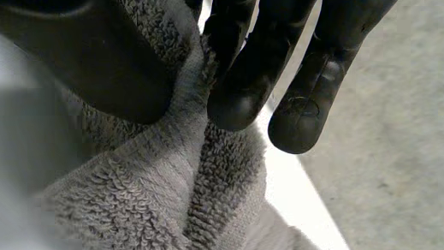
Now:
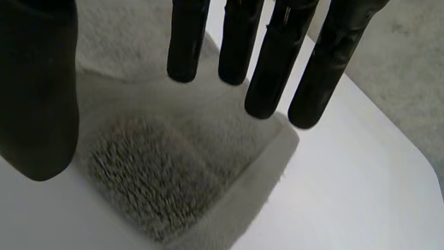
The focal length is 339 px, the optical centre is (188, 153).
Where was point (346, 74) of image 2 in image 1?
[328, 212]
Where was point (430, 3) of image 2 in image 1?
[415, 175]
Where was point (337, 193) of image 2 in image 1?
out of view
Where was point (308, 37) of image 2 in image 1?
[302, 167]
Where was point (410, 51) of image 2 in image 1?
[390, 210]
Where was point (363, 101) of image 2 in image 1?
[341, 245]
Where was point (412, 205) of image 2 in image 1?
out of view
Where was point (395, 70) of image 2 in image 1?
[374, 222]
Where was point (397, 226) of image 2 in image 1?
out of view
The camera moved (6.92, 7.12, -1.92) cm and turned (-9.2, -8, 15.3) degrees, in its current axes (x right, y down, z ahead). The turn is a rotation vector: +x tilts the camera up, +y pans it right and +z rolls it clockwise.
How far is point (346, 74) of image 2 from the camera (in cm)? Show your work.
In image 1: (328, 212)
Lens distortion: small
Corrected for the turn = (328, 212) rotated by (9.2, 8, -15.3) degrees = (390, 112)
Shift in x = 390 - 346 = 44 px
Pixels from centre = 390 - 188 = 202 px
Depth = (focal length * move right - pixels from centre * move ahead) / shift = (339 * 6.92 - 202 * (-1.92)) / 44 = (2345.88 - (-387.84)) / 44 = 2733.72 / 44 = 62.1 cm
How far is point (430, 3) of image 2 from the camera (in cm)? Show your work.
In image 1: (415, 175)
Lens distortion: small
Corrected for the turn = (415, 175) rotated by (9.2, 8, -15.3) degrees = (486, 44)
Shift in x = 486 - 430 = 56 px
Pixels from centre = 486 - 188 = 298 px
Depth = (focal length * move right - pixels from centre * move ahead) / shift = (339 * 6.92 - 298 * (-1.92)) / 56 = (2345.88 - (-572.16)) / 56 = 2918.04 / 56 = 52.1 cm
